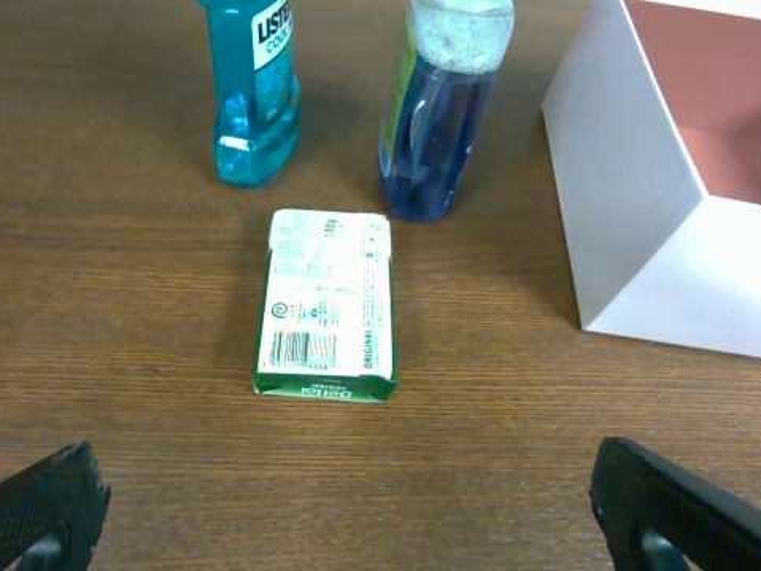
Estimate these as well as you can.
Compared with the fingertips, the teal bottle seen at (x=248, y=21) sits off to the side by 45 mm left.
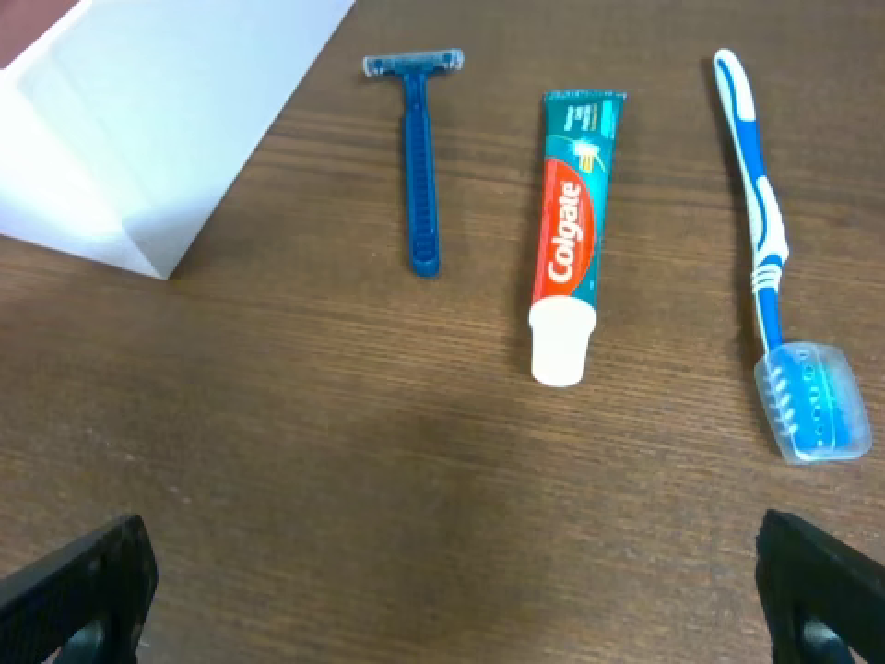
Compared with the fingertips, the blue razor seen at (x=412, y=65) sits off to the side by 15 mm left.
